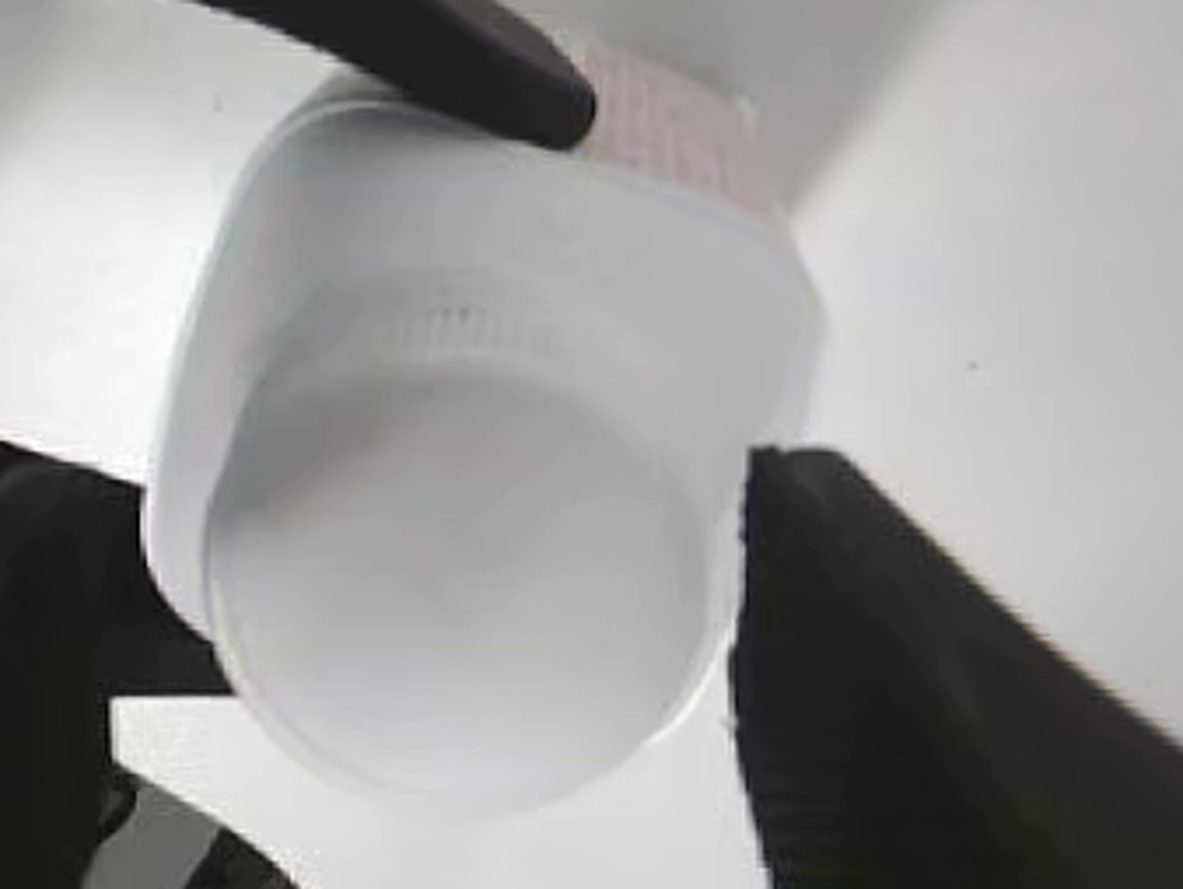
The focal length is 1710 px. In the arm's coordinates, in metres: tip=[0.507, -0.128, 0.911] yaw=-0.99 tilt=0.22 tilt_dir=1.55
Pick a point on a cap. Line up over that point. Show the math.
Cap: pixel (453, 582)
Spot straight below the gripper: (444, 527)
Offset right in the picture ≈ 0.001 m
Offset up in the picture ≈ -0.004 m
Picture right, in the arm's axes = (cos(yaw), sin(yaw)) = (cos(-0.99), sin(-0.99)) = (0.549, -0.836)
Picture up, in the arm's axes = (-sin(yaw), cos(yaw)) = (0.836, 0.549)
Move = offset right × picture right + offset up × picture up = 0.001 × (0.549, -0.836) + (-0.004) × (0.836, 0.549) = (-0.003, -0.003) m
Target = tip + move = (0.507, -0.128) + (-0.003, -0.003) = (0.504, -0.131) m
Length of the move = √((-0.003)² + (-0.003)²) = 0.004 m
Lined up before the move (within 0.02 m)? 0.004 < 0.02, so yes
